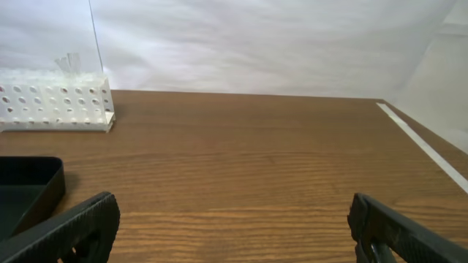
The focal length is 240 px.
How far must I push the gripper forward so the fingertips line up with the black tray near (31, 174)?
roughly 17 cm
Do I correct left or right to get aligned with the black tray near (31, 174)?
left
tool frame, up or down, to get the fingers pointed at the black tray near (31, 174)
down
